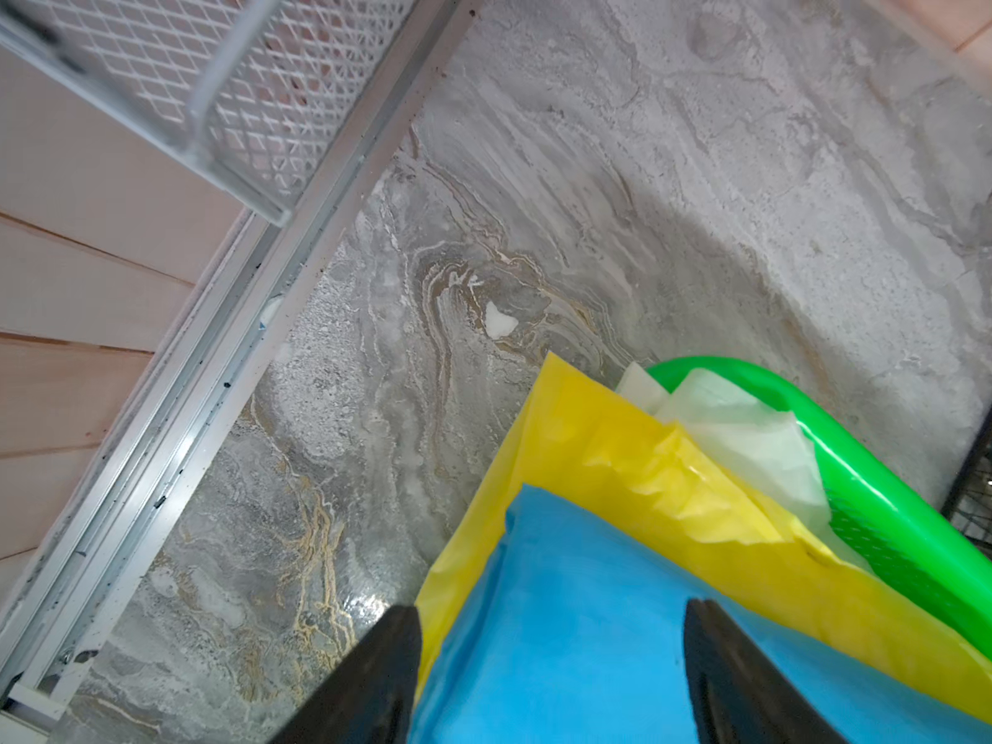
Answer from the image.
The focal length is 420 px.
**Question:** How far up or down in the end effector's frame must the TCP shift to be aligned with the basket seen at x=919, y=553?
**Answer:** The gripper should go 2.4 inches down.

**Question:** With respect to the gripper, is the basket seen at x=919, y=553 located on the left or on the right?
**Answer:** right

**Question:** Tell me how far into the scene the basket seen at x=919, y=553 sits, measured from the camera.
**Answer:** Somewhere near 7.3 inches.

